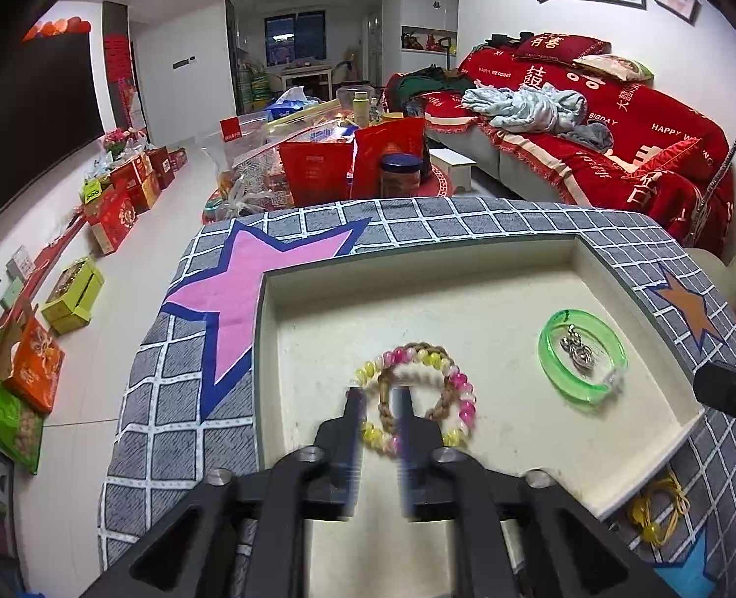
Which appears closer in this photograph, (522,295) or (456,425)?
(456,425)

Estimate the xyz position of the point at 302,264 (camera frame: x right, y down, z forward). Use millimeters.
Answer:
(-47, -25, 213)

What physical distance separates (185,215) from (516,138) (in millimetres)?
1934

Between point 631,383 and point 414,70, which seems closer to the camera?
point 631,383

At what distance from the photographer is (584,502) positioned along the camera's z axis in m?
0.110

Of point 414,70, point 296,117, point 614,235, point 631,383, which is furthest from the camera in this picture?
point 414,70

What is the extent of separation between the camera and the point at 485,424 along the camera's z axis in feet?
0.508

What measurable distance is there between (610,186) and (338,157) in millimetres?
929

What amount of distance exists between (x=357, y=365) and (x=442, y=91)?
2631 mm

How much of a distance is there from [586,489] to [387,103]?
9.660 ft

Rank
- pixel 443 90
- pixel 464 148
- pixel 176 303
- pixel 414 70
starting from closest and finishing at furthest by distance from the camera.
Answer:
pixel 176 303
pixel 464 148
pixel 443 90
pixel 414 70

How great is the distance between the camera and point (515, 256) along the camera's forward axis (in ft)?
0.795

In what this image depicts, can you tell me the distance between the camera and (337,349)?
199mm

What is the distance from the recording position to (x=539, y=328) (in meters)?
0.204

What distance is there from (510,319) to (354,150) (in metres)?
0.483

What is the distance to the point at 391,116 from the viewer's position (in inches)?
32.42

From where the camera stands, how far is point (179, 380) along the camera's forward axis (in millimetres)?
183

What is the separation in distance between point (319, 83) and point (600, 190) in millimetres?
5361

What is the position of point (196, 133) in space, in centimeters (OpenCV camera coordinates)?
(-250.2, -244.9, 343.2)

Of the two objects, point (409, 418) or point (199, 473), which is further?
point (199, 473)

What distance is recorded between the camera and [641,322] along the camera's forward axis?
0.178m

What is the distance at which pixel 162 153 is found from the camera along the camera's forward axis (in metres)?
1.972

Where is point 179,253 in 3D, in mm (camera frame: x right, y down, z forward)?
(-970, -247, 1334)
